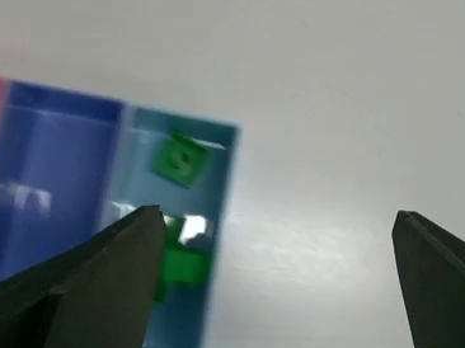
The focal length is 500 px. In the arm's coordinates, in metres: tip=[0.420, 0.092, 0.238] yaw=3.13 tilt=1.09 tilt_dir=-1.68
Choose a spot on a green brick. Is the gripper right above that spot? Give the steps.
Green brick: pixel (186, 264)
Spot straight below the gripper: (224, 242)
Offset right in the image ≈ -0.024 m
Offset up in the image ≈ -0.014 m
Image right, in the arm's axes = (cos(yaw), sin(yaw)) = (cos(3.13), sin(3.13)) = (-1.000, 0.012)
Image up, in the arm's axes = (-sin(yaw), cos(yaw)) = (-0.012, -1.000)
Move = offset right · image right + offset up · image up = -0.024 · (-1.000, 0.012) + (-0.014) · (-0.012, -1.000) = (0.024, 0.014) m
Goal = tip + move = (0.420, 0.092) + (0.024, 0.014) = (0.444, 0.106) m
Length of the move = √(0.024² + 0.014²) = 0.028 m
Lined up (within 0.02 m)? 0.028 ≥ 0.02, so no
